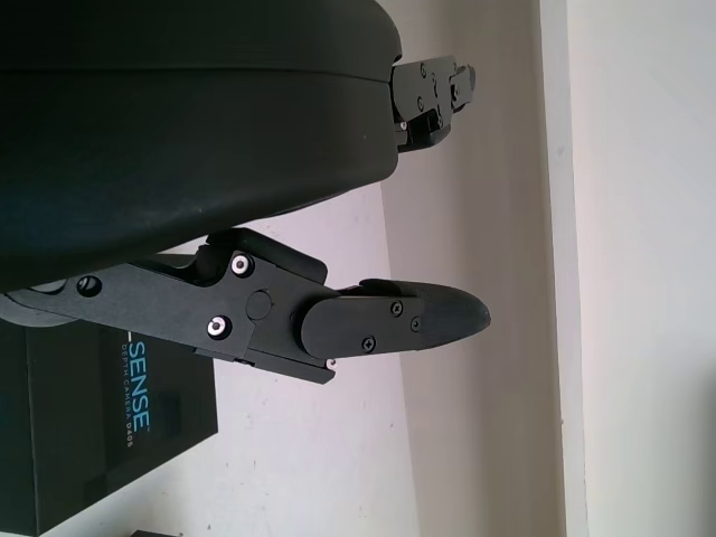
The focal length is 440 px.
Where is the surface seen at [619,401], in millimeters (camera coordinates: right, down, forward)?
(265, 138, 439)

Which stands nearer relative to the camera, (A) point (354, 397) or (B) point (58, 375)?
(B) point (58, 375)

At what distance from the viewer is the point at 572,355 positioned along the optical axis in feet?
1.393

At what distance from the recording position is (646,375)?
42.5 centimetres

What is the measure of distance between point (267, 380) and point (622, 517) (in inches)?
17.30

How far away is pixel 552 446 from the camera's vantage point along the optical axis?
0.470 metres

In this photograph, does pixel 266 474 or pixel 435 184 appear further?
pixel 435 184

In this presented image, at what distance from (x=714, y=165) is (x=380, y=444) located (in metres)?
0.387

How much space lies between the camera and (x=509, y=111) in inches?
16.18

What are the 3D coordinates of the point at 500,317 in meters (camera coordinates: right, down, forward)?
(0.151, 0.055, 0.458)

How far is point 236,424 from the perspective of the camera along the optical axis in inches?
9.52

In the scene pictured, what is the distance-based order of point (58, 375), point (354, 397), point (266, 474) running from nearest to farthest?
point (58, 375), point (266, 474), point (354, 397)

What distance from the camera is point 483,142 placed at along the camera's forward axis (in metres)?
0.426

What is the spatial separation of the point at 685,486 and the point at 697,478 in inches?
0.56

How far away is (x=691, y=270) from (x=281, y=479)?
0.391m

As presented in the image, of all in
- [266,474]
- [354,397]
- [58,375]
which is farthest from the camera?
[354,397]

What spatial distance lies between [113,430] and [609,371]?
0.445 metres

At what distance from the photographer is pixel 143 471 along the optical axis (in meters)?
0.154

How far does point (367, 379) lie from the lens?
1.343 ft

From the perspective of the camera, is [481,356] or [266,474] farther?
[481,356]

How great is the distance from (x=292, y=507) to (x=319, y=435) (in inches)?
2.05

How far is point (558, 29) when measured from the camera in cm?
35.9

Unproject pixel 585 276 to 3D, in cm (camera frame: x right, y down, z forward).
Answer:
(22.2, 1.2, 42.2)
